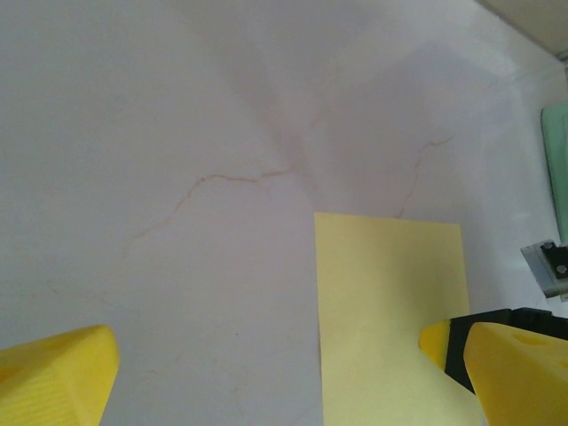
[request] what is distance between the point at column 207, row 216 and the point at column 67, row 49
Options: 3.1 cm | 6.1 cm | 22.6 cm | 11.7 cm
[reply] 11.7 cm
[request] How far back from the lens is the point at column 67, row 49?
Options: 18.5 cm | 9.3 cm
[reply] 18.5 cm
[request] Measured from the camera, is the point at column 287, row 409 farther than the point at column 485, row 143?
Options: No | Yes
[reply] No
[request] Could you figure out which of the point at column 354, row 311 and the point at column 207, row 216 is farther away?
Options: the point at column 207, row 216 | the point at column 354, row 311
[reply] the point at column 354, row 311
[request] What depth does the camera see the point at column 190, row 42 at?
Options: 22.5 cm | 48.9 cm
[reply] 22.5 cm
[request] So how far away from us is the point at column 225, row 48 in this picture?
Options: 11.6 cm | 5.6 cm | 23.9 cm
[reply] 23.9 cm
